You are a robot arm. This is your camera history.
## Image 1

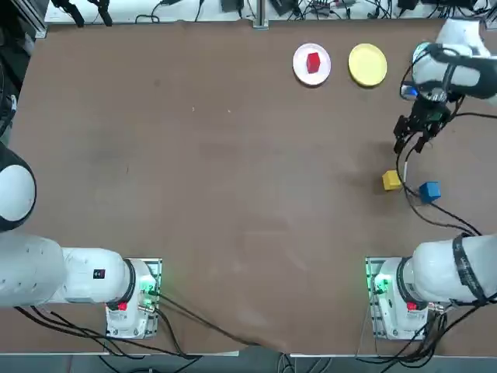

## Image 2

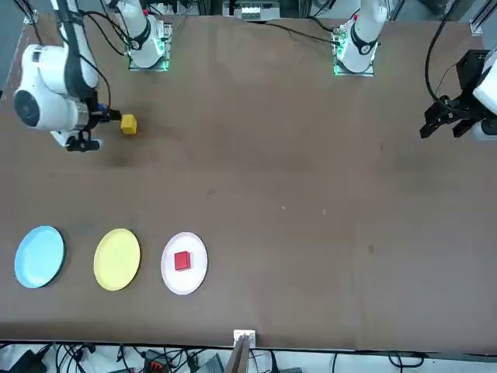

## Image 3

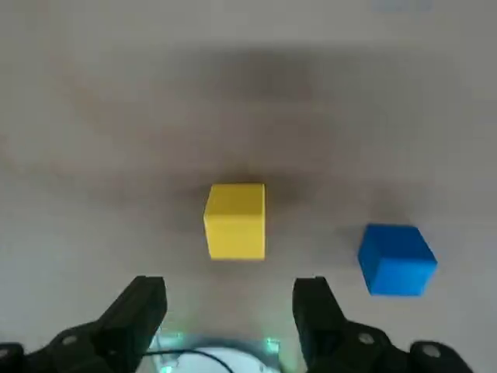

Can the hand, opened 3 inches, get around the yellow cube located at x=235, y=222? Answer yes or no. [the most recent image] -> Yes.
